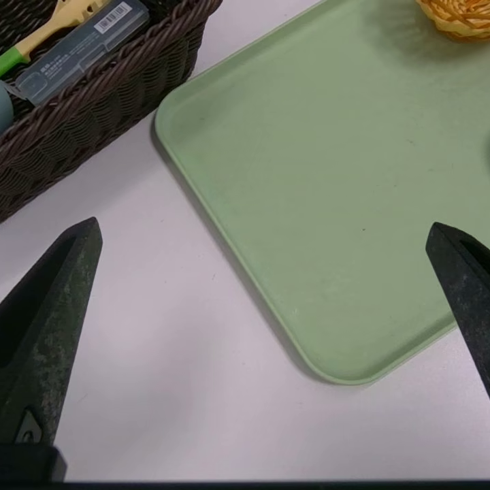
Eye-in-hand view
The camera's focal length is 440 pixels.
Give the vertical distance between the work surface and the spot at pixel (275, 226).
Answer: 0.0 centimeters.
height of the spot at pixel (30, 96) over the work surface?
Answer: 3.3 centimeters.
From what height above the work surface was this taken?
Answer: 31.0 centimeters.
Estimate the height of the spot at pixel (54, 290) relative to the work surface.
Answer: 22.7 centimeters.
